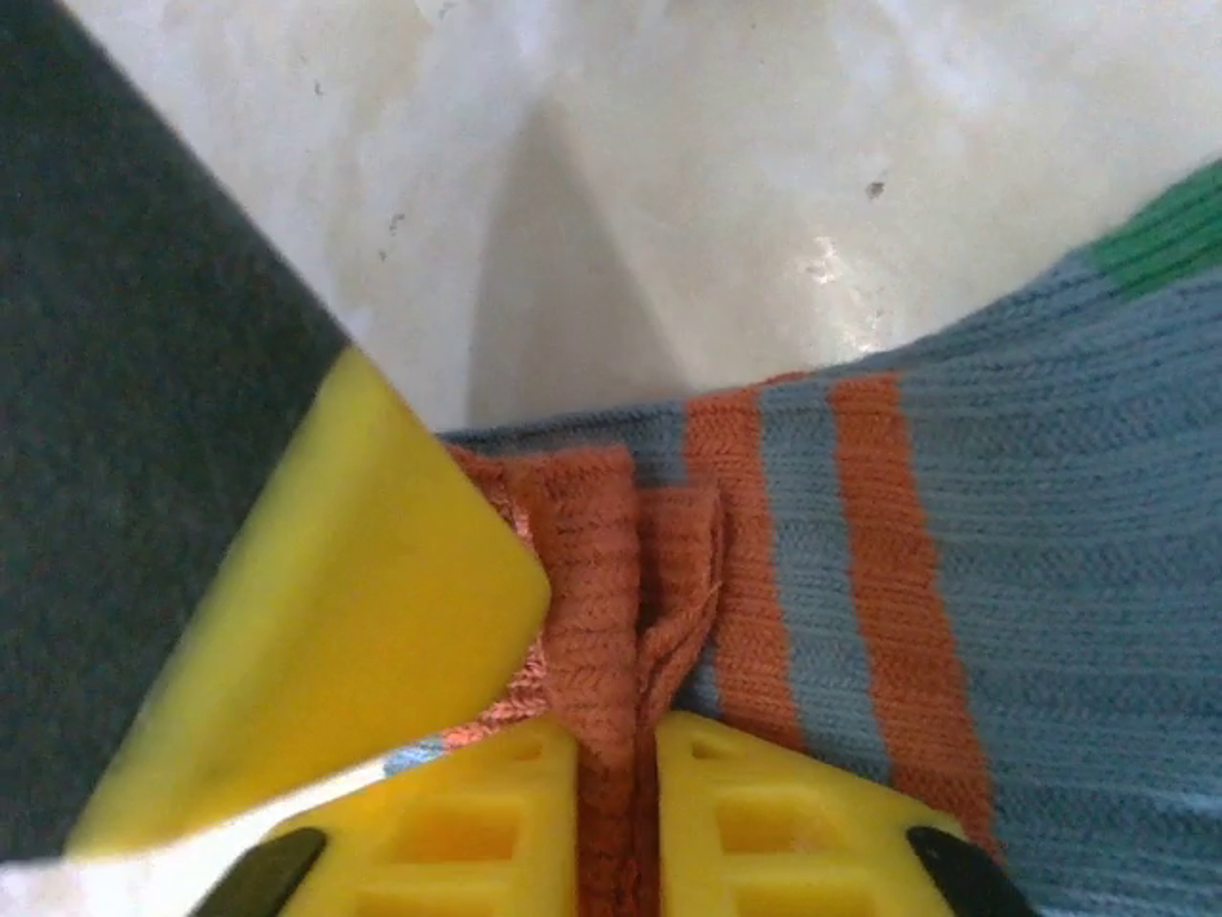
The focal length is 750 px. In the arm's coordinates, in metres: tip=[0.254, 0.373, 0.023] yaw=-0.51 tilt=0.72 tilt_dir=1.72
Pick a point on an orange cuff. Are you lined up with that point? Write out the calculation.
Orange cuff: pixel (611, 554)
Going straight down, the gripper lands at: (616, 750)
Offset right in the image ≈ 0.003 m
Offset up in the image ≈ 0.025 m
Image right, in the arm's axes = (cos(yaw), sin(yaw)) = (cos(-0.51), sin(-0.51)) = (0.873, -0.488)
Image up, in the arm's axes = (-sin(yaw), cos(yaw)) = (0.488, 0.873)
Move = offset right × image right + offset up × image up = 0.003 × (0.873, -0.488) + 0.025 × (0.488, 0.873) = (0.015, 0.020) m
Goal = tip + move = (0.254, 0.373) + (0.015, 0.020) = (0.269, 0.393) m
Distance to move = √(0.015² + 0.020²) = 0.025 m
Lined up (within 0.02 m)? 0.025 ≥ 0.02, so no
